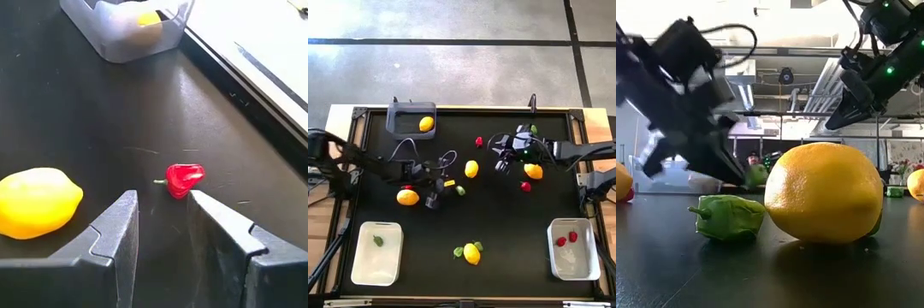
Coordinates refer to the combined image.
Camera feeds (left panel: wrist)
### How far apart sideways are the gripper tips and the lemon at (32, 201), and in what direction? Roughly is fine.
9 centimeters left, roughly.

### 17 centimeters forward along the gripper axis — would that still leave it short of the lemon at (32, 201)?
No

